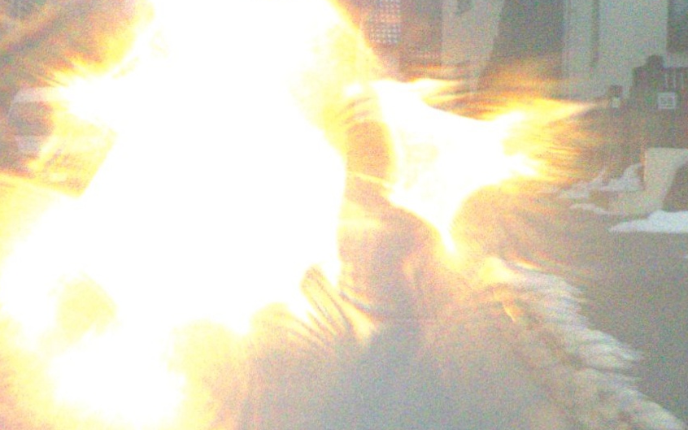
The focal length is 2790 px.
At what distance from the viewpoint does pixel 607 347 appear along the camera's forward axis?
1692 cm

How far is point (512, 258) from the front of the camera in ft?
87.5

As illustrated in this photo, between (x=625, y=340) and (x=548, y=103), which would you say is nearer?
(x=625, y=340)

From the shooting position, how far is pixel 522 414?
14.2 m

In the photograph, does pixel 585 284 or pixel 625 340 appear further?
pixel 585 284

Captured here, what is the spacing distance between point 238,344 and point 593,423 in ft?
16.4

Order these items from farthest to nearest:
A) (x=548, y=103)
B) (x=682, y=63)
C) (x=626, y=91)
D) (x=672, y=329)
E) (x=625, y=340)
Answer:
1. (x=548, y=103)
2. (x=626, y=91)
3. (x=682, y=63)
4. (x=672, y=329)
5. (x=625, y=340)

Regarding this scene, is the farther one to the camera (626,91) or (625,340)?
(626,91)

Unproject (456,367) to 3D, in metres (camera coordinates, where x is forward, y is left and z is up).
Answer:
(16.92, -0.68, -0.92)

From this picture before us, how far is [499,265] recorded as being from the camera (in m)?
26.3

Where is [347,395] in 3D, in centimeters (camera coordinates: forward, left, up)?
(1513, -2, -97)

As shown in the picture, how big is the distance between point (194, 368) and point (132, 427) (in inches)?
110

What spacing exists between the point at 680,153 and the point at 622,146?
8459 millimetres

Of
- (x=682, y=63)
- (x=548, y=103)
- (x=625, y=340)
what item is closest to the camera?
(x=625, y=340)

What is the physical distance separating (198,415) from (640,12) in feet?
105

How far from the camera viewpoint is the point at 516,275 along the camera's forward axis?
24.1 meters

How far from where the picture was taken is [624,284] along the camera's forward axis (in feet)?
73.6

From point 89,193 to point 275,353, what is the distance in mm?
23241

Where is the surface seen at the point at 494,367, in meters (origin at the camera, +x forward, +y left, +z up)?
(16.90, -0.91, -0.92)

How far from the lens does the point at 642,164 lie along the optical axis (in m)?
42.4

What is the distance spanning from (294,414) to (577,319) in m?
5.28

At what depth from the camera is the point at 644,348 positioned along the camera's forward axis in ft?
55.6

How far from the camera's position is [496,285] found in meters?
23.9
